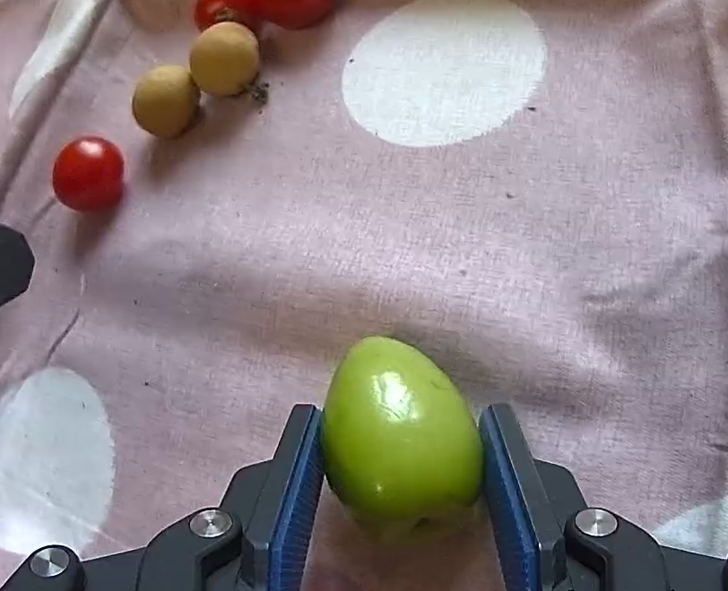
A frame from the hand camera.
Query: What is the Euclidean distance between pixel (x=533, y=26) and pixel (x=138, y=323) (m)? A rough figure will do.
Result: approx 0.16 metres
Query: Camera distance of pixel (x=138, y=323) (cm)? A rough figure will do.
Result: It's about 17 centimetres away.
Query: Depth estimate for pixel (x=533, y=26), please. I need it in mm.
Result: Around 164 millimetres.
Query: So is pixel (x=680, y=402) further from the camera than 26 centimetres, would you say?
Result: No.
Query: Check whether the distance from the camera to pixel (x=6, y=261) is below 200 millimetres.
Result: Yes.
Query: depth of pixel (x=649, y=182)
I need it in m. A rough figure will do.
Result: About 0.13 metres.
